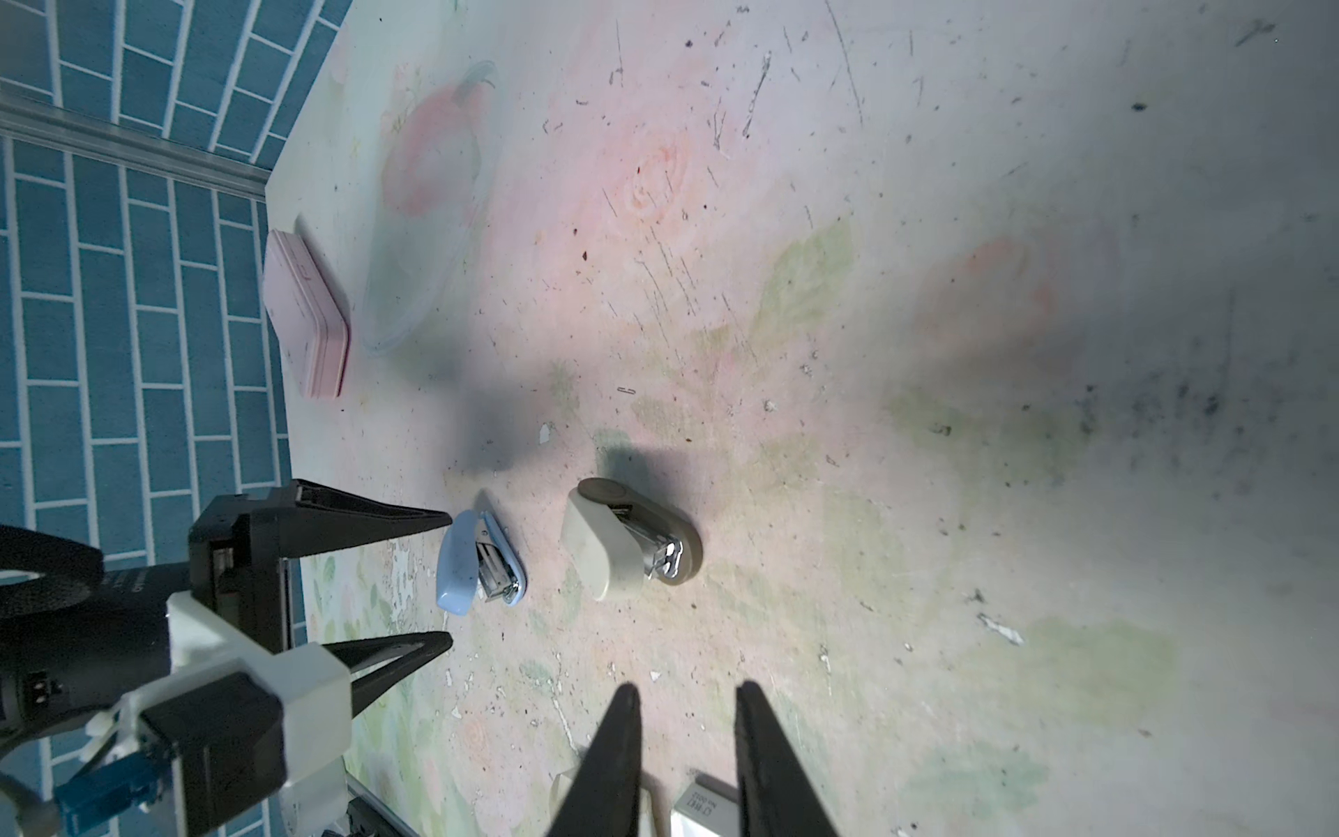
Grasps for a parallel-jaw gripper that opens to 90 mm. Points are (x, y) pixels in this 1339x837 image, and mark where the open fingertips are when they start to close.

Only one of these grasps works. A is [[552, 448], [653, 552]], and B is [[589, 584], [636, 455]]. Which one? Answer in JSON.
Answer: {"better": "B", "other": "finger_hits_object"}

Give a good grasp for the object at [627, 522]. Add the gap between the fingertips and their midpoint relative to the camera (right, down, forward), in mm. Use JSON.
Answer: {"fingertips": [[571, 470], [688, 589]], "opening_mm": 82, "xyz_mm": [-25, 36, 211]}

